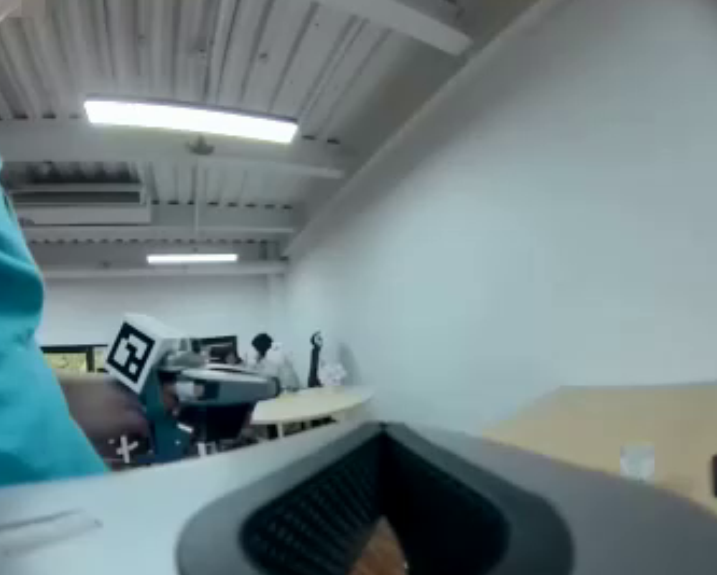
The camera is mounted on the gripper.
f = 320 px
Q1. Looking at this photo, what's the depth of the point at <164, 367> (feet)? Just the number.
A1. 1.0

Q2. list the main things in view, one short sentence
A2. I can see a person in a teal top, a handheld device with a square marker, tables, ceiling lights, a white wall and dark gripper jaws.

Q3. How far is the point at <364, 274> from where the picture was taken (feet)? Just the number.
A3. 9.8

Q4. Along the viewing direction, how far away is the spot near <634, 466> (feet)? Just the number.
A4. 1.5

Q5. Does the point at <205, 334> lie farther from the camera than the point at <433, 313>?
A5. yep

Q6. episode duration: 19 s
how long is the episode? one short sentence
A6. The episode is 19 s long.

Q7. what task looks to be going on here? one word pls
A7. Manipulation

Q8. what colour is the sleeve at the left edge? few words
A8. Teal blue

